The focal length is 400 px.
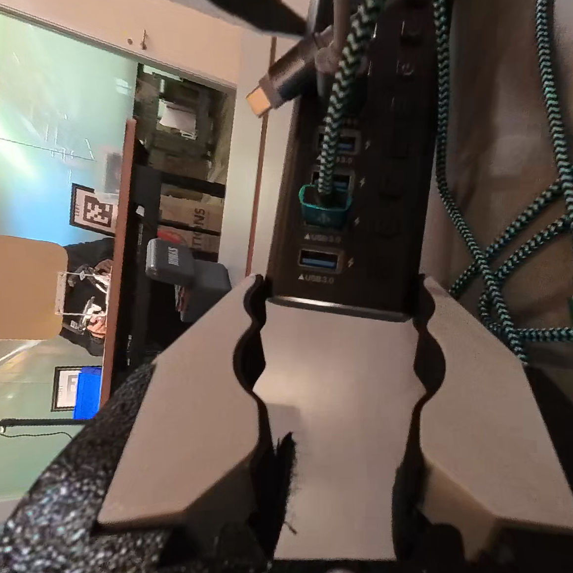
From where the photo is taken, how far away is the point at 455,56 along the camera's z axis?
0.15 m

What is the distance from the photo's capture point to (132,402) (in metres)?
0.09

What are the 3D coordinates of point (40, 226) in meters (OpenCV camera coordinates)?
(-1.903, -0.447, 3.516)

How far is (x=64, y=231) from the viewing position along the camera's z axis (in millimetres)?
3577

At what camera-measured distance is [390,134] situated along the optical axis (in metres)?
0.13

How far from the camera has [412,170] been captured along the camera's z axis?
127 millimetres

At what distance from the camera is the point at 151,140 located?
3928mm

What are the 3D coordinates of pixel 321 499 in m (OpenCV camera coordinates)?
(0.021, 0.117, 0.207)

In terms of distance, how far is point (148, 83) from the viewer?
12.670 feet

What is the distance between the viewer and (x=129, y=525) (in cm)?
6.1

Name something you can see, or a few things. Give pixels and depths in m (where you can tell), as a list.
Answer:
- glass window [42, 152]
- port [320, 259]: 0.128 m
- black USB hub [380, 132]: 0.131 m
- grey plug [278, 91]: 0.135 m

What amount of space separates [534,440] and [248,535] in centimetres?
5.3
